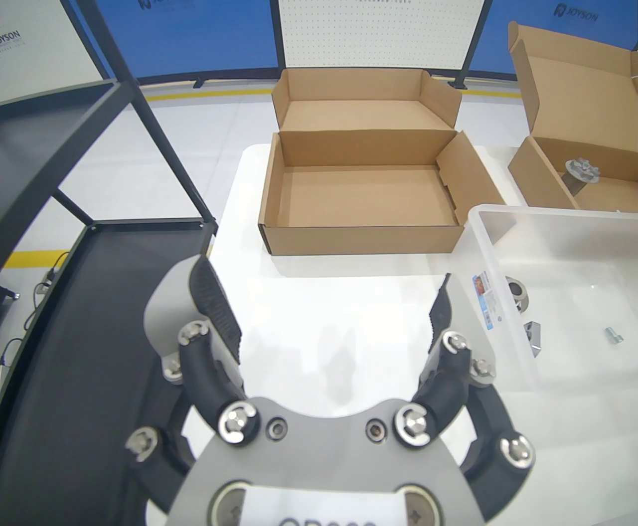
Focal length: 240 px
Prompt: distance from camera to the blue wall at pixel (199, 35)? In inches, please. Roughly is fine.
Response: 53in.

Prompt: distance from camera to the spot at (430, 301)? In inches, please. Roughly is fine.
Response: 12in.

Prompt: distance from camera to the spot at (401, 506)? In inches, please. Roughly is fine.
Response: 2in.

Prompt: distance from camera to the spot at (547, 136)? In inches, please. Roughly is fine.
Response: 15in.

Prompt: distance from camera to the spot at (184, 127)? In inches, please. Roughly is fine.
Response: 53in.

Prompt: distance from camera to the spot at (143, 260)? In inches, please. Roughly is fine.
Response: 23in.

